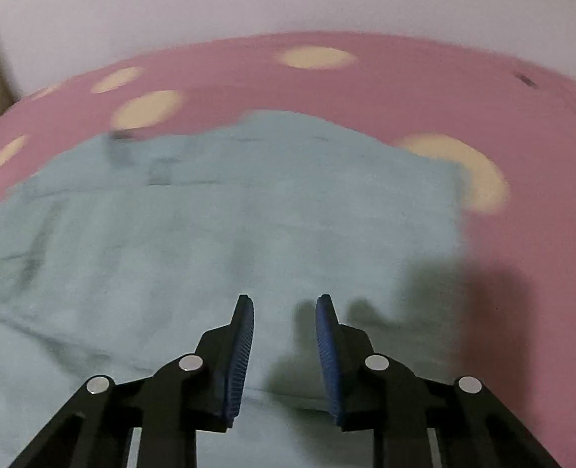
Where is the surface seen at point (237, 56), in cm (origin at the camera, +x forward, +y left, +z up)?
(47.2, 8.9, 31.2)

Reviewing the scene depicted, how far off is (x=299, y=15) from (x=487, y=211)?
1.747 ft

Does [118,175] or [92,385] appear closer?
[92,385]

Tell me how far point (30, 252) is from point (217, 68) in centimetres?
38.9

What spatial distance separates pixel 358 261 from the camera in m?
0.19

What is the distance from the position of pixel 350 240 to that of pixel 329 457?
0.443ft

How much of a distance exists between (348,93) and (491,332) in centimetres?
30.7

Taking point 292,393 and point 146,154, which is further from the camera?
point 146,154

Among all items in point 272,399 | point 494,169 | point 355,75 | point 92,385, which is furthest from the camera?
point 355,75

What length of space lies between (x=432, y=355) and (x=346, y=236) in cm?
9.6

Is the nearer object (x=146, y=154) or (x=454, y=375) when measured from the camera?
(x=454, y=375)

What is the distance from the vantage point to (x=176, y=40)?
586 mm

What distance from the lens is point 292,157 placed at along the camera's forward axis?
25.9cm

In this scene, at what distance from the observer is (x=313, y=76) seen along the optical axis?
0.38m

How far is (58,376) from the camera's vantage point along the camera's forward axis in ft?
0.49

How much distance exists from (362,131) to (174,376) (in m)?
0.29

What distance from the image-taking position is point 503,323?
0.553ft

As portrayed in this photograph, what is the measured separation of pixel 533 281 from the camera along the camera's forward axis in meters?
0.18

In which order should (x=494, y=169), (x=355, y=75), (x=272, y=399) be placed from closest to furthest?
(x=272, y=399) → (x=494, y=169) → (x=355, y=75)

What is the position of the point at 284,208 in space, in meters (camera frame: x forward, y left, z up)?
(0.227, 0.003, 0.019)

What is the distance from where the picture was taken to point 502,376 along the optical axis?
5.79 inches

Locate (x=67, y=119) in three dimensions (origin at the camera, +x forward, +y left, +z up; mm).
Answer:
(448, 421, 222)

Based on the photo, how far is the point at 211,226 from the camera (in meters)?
0.22
